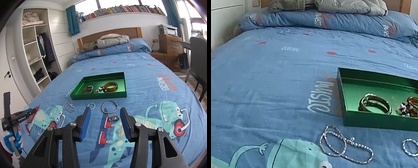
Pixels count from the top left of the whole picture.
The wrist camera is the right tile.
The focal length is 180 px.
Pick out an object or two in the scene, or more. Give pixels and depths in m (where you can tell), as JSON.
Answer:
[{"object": "bead necklace", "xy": [346, 147]}, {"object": "twisted silver bangle", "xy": [411, 148]}, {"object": "green tray", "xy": [396, 122], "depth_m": 0.318}]

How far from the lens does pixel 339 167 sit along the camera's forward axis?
0.247 meters

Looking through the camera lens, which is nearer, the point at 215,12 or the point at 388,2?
the point at 215,12

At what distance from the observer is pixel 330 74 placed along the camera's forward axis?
1.761 feet

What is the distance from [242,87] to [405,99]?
0.444 m

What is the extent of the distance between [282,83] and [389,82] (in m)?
0.318

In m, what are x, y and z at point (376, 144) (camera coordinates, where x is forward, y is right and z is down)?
(0.291, 0.114, 0.104)

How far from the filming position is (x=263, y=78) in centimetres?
50.1

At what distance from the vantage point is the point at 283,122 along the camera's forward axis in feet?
1.086

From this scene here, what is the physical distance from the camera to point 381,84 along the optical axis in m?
0.506

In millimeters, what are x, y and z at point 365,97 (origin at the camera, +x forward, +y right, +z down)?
(399, 119, 28)

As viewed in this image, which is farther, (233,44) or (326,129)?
(233,44)

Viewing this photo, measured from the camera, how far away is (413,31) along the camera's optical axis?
1.297 metres

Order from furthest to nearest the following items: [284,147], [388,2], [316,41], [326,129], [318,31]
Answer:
1. [388,2]
2. [318,31]
3. [316,41]
4. [326,129]
5. [284,147]

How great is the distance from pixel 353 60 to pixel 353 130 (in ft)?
1.396

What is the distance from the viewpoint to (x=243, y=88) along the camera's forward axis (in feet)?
1.475

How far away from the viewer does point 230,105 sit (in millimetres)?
382

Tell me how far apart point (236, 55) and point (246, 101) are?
0.424 m
